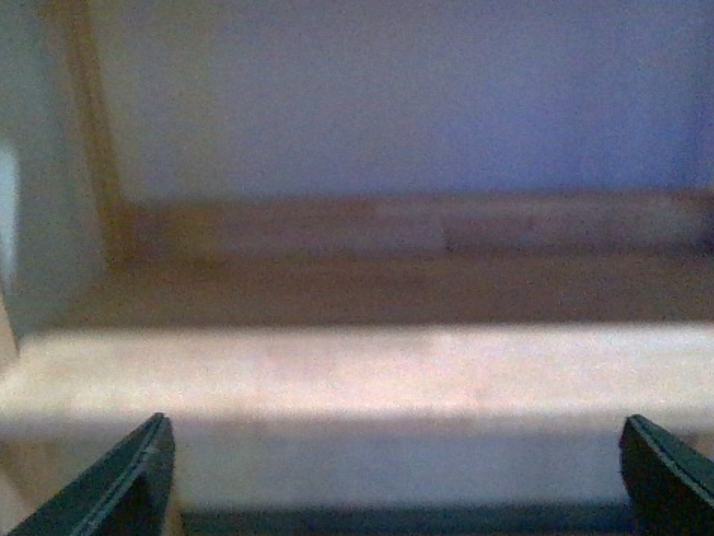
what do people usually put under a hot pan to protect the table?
a trivet or heatproof mat
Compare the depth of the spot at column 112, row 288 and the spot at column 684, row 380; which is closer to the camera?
The spot at column 684, row 380
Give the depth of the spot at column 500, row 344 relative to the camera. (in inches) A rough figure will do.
17 in
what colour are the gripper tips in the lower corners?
they're black.
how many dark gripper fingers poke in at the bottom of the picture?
there are two of them, one on each side.
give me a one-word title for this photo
emptiness
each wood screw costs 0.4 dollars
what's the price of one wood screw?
0.4 dollars
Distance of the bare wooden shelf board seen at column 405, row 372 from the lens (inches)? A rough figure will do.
15 in
